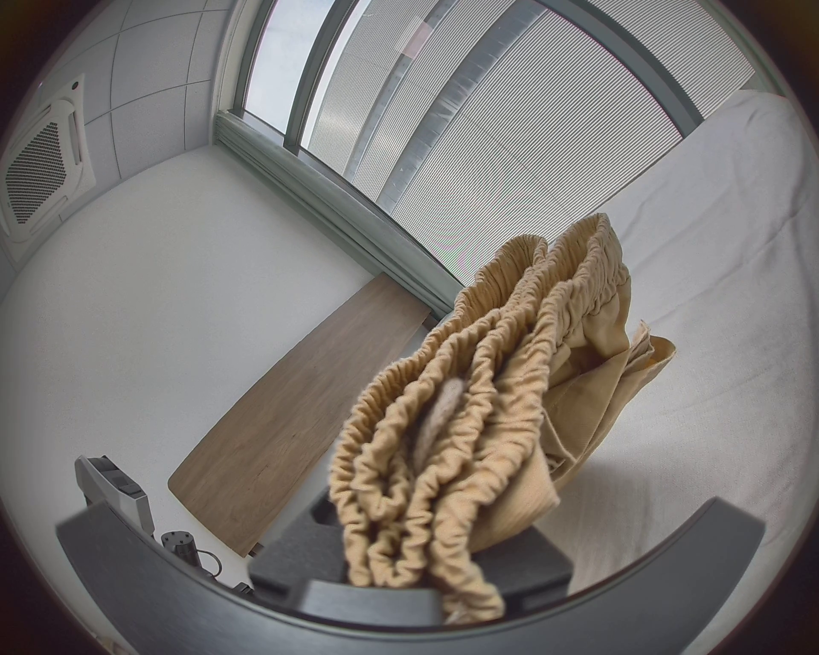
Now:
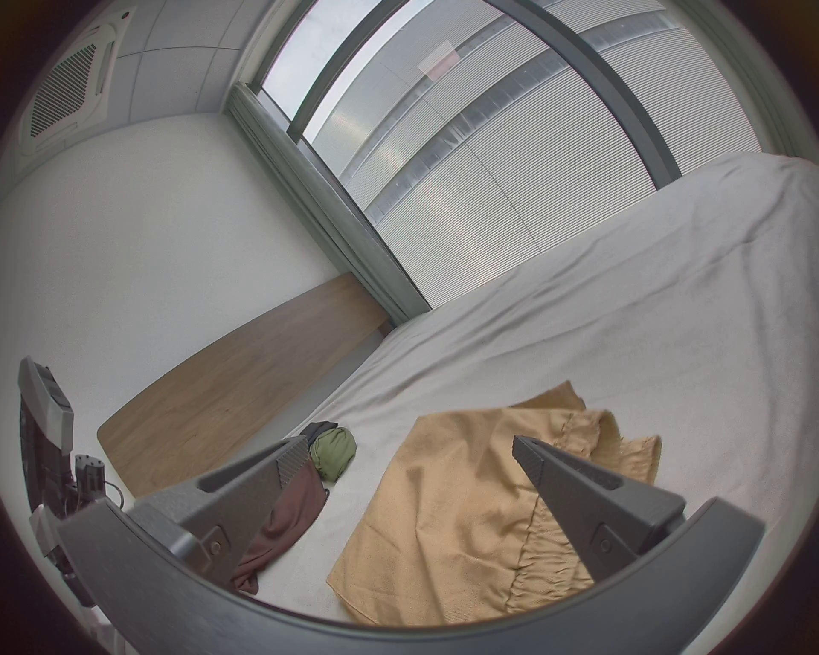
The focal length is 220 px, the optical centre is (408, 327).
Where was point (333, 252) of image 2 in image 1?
[362, 256]
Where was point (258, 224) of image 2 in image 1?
[281, 245]
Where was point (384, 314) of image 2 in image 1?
[426, 309]
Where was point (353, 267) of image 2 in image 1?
[385, 267]
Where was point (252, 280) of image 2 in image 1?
[289, 302]
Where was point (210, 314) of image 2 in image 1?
[255, 346]
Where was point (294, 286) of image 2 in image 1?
[331, 299]
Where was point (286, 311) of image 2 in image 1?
[330, 326]
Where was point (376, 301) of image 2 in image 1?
[415, 297]
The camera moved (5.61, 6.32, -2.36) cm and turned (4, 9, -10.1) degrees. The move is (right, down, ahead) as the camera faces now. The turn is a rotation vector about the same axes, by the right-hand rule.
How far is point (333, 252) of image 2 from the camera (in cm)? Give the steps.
Same point in image 1: (362, 256)
Lens distortion: small
Corrected for the turn = (362, 256) rotated by (-4, -9, 10.1) degrees = (338, 260)
Parallax in y = 260 - 252 = 8 px, too small to triangulate
Depth by eye ~ 132.2 cm
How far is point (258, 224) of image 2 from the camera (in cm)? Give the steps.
Same point in image 1: (281, 245)
Lens distortion: too large to triangulate
Depth by eye ~ 109.8 cm
